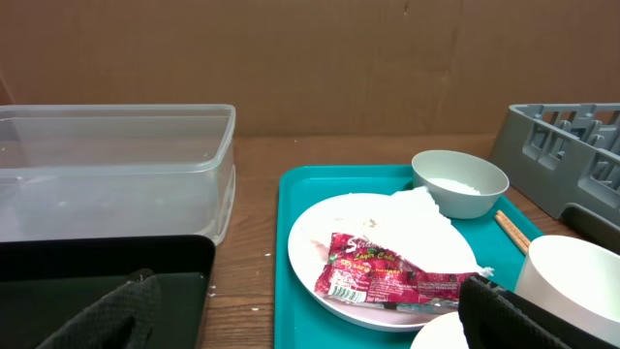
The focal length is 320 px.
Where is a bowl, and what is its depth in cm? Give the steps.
Position in the image: (466, 182)
Opposite edges: (423, 151), (490, 207)
Size in the image = sqrt((490 - 423)^2 + (207 - 151)^2) = 87 px
Actual size ≈ 11.4 cm
Distance = focal length * actual size / size in the image = 320 * 11.4 / 87 = 41.9 cm
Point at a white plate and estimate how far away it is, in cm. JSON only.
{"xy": [354, 205], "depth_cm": 38.5}
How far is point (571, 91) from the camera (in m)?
0.631
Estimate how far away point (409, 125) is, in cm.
63.3
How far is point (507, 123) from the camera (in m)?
0.483
